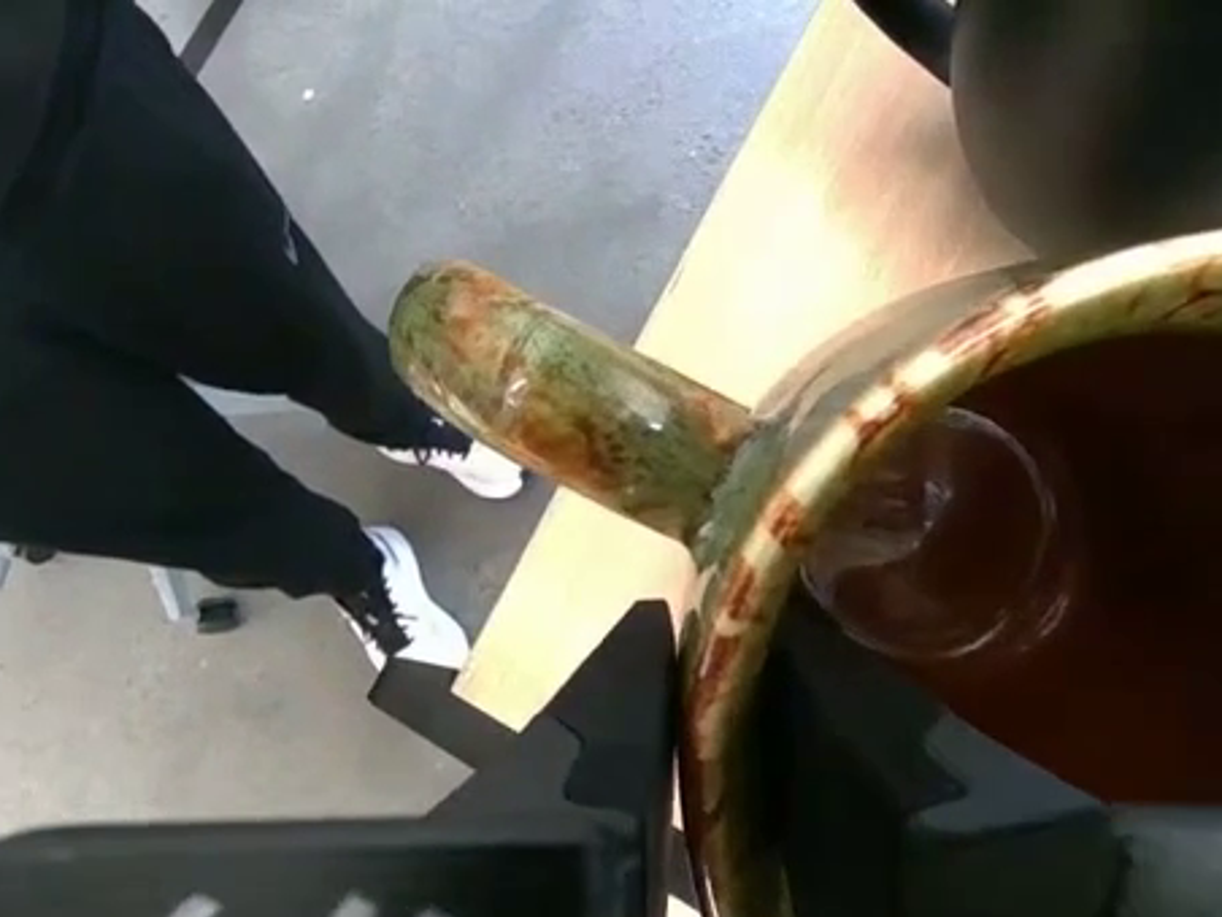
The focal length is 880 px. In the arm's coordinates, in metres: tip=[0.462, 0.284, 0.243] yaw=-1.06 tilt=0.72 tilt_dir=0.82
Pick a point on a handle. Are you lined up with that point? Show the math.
Handle: pixel (598, 417)
Where the gripper would land if lowered vertically: (723, 640)
Offset right in the picture ≈ -0.010 m
Offset up in the picture ≈ 0.024 m
Picture right, in the arm's axes = (cos(yaw), sin(yaw)) = (cos(-1.06), sin(-1.06)) = (0.489, -0.872)
Picture up, in the arm's axes = (-sin(yaw), cos(yaw)) = (0.872, 0.489)
Move = offset right · picture right + offset up · picture up = -0.010 · (0.489, -0.872) + 0.024 · (0.872, 0.489) = (0.016, 0.020) m
Goal = tip + move = (0.462, 0.284) + (0.016, 0.020) = (0.478, 0.304) m
Length of the move = √(0.016² + 0.020²) = 0.026 m
Lined up (within 0.02 m)? 0.026 ≥ 0.02, so no
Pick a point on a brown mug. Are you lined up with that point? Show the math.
Brown mug: pixel (1174, 417)
Where the gripper would land if lowered vertically: (723, 640)
Offset right in the picture ≈ 0.064 m
Offset up in the picture ≈ 0.034 m
Picture right, in the arm's axes = (cos(yaw), sin(yaw)) = (cos(-1.06), sin(-1.06)) = (0.489, -0.872)
Picture up, in the arm's axes = (-sin(yaw), cos(yaw)) = (0.872, 0.489)
Move = offset right · picture right + offset up · picture up = 0.064 · (0.489, -0.872) + 0.034 · (0.872, 0.489) = (0.061, -0.039) m
Goal = tip + move = (0.462, 0.284) + (0.061, -0.039) = (0.523, 0.245) m
Length of the move = √(0.061² + (-0.039)²) = 0.072 m
Lined up (within 0.02 m)? 0.072 ≥ 0.02, so no
